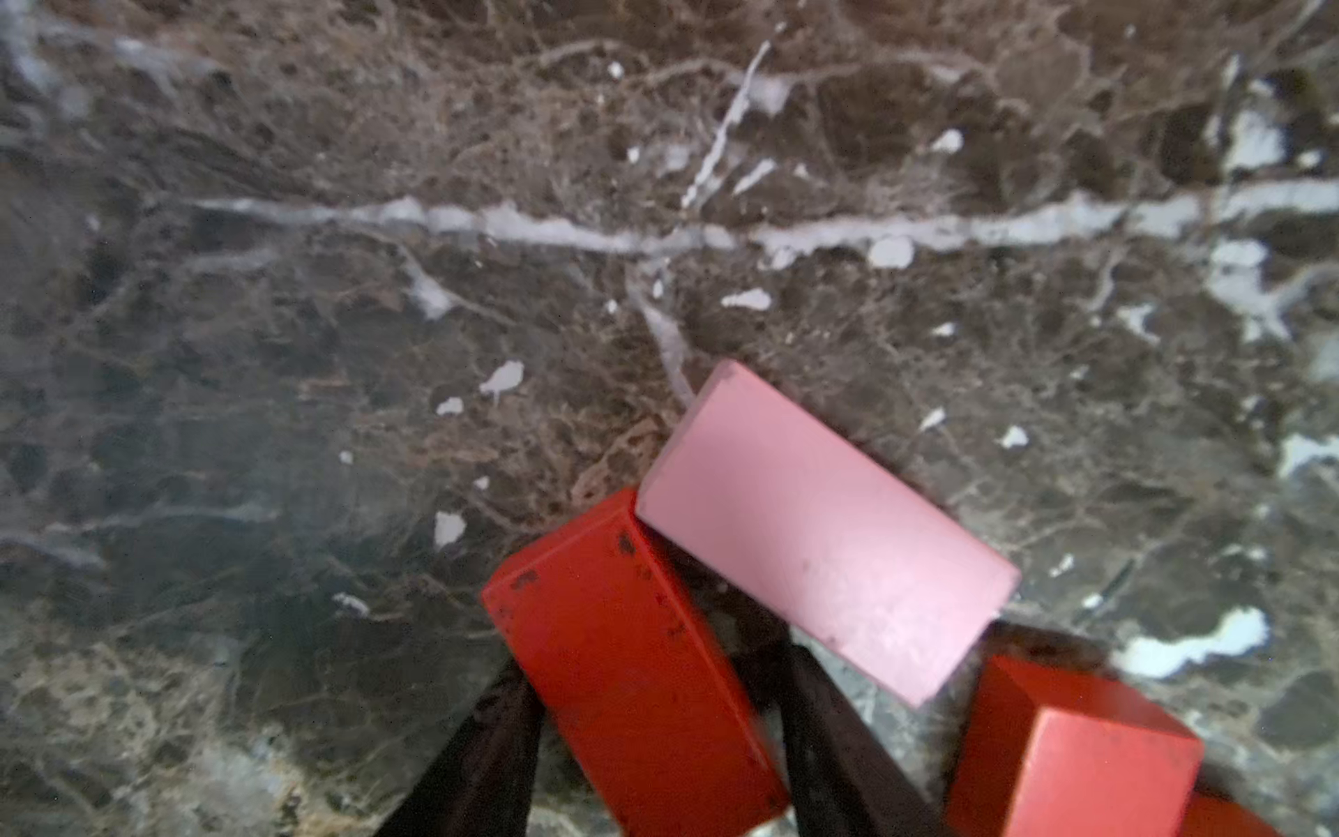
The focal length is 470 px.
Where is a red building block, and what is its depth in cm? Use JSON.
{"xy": [1211, 809], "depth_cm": 9.4}
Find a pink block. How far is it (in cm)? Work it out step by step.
Location: (760, 489)
Endpoints: (771, 607), (876, 463)
Size in the image = sqrt((876 - 771)^2 + (607 - 463)^2) = 178 px
Physical size ≈ 2.8 cm
Depth = focal length * physical size / size in the image = 470 * 2.8 / 178 = 7.4 cm
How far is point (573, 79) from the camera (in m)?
0.085
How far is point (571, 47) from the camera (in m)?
0.085
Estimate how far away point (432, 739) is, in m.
0.099
